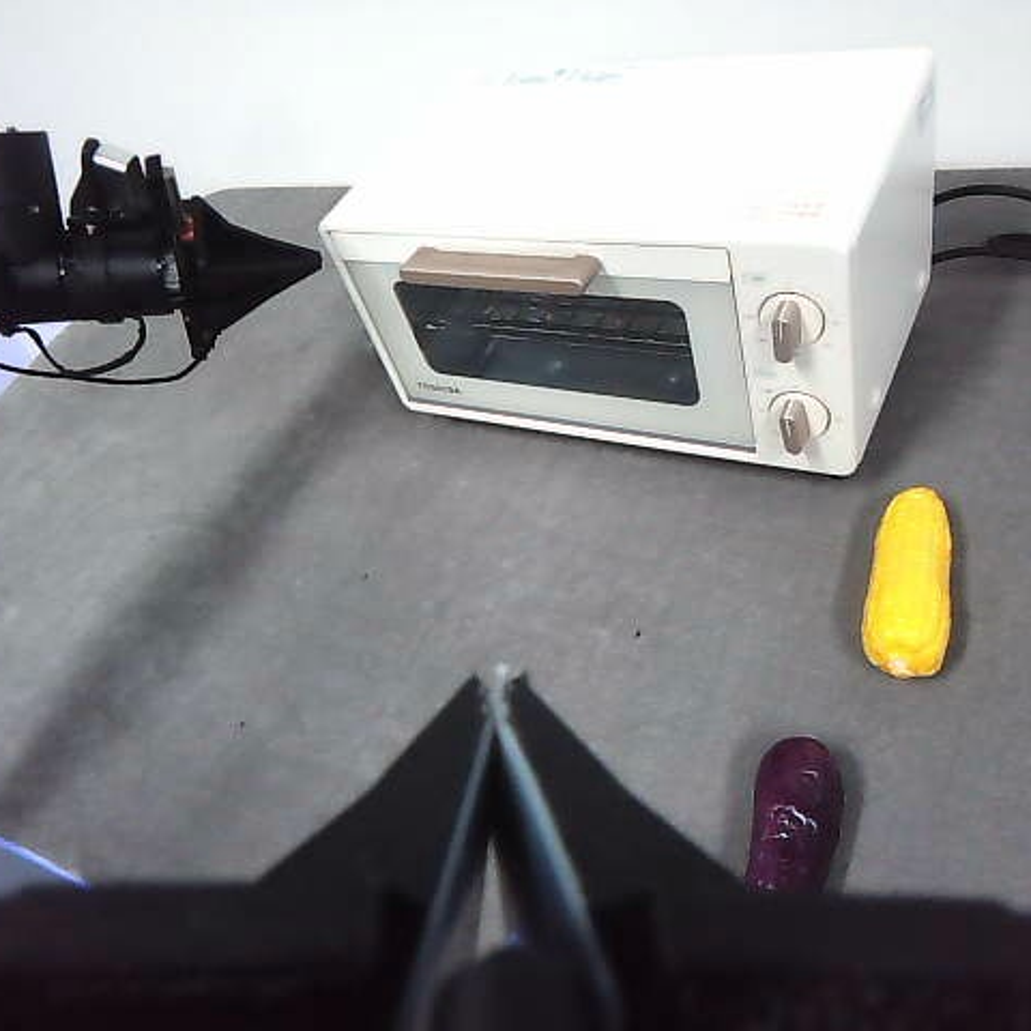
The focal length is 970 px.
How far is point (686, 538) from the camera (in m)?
0.661
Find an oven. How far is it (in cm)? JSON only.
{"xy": [660, 258], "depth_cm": 55.5}
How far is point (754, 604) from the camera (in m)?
0.610
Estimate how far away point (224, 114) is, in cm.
113.0
